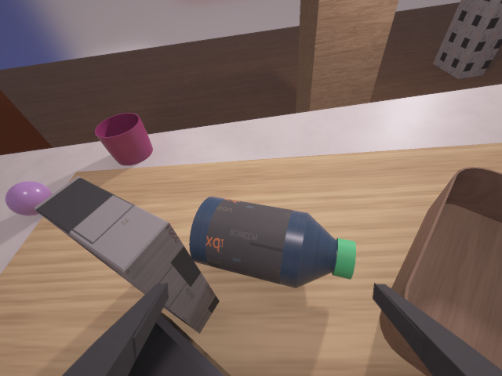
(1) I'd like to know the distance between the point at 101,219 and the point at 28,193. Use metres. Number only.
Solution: 0.241
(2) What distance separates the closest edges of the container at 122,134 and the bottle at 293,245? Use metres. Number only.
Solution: 0.176
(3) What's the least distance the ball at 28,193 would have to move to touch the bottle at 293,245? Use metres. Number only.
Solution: 0.222
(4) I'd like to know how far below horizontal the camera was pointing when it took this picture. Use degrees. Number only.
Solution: 47
